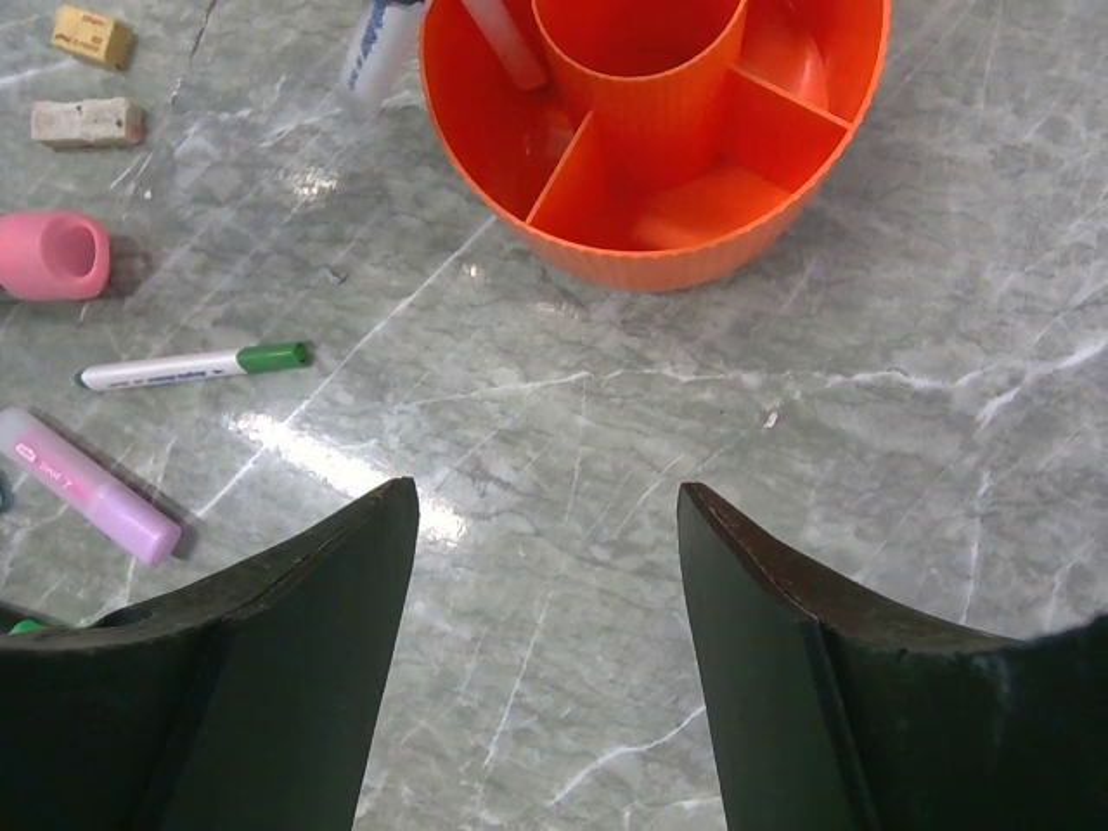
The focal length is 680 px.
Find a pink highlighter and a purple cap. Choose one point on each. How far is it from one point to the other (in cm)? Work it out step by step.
Pink highlighter: pixel (32, 445), depth ≈ 33.8 cm
Purple cap: pixel (122, 515), depth ≈ 32.6 cm
Difference in the image plane ≈ 6.3 cm
Depth difference = 33.8 − 32.6 = 1.2 cm
Straight-line distance = √(difference in the image plane² + depth difference²) = √(6.3² + 1.2²) = 6.4 cm
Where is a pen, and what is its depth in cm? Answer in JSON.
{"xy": [270, 355], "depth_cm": 32.3}
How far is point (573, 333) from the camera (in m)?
0.311
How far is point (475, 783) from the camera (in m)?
0.315
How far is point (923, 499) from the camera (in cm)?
28.7
